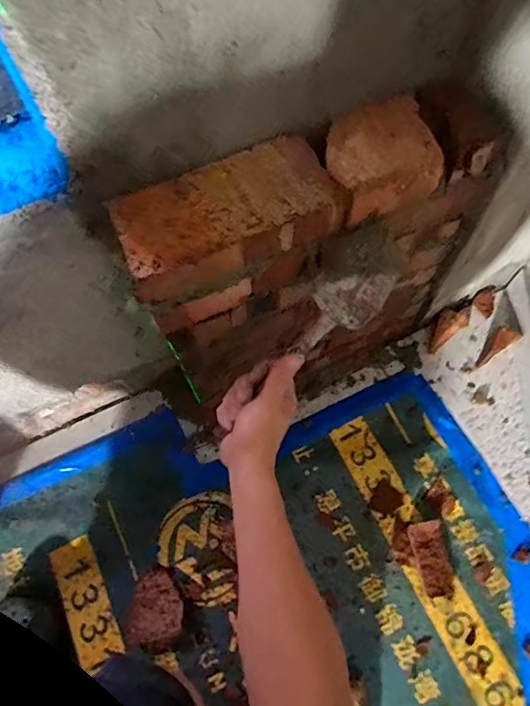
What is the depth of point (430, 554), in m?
0.749
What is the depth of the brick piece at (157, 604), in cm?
73.4
